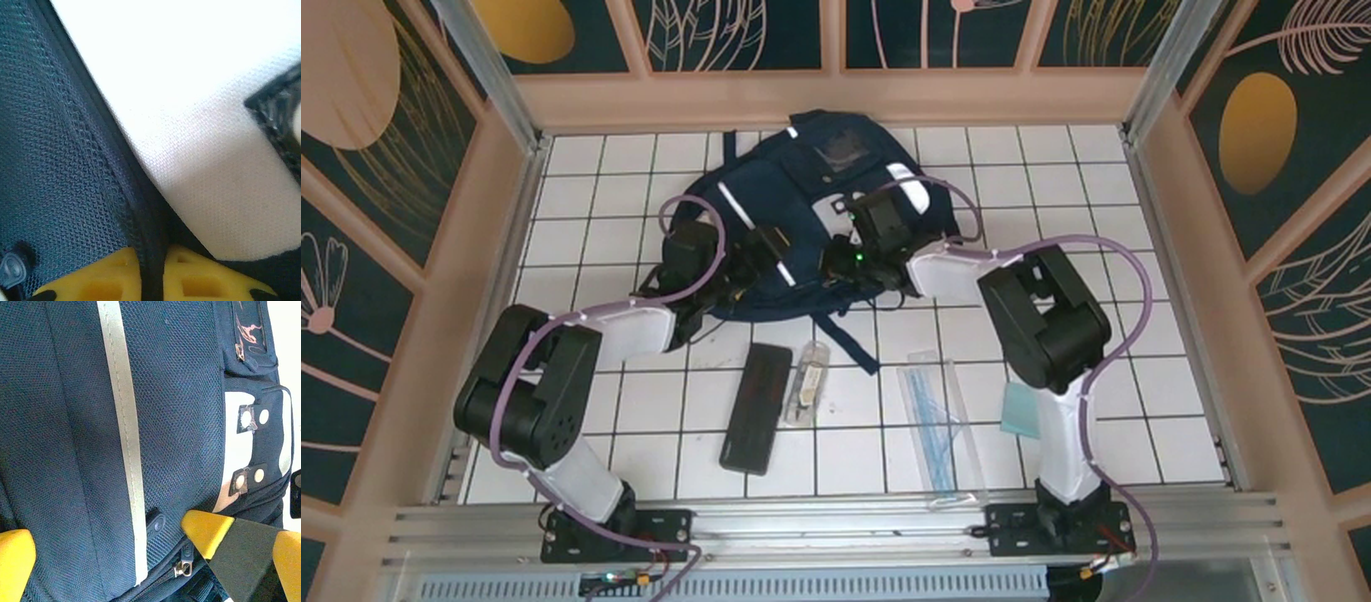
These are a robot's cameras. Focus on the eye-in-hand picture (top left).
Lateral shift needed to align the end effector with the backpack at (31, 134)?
Roughly 4.5 cm left for the backpack at (31, 134).
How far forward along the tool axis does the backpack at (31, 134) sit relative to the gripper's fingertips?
It's 2.6 cm.
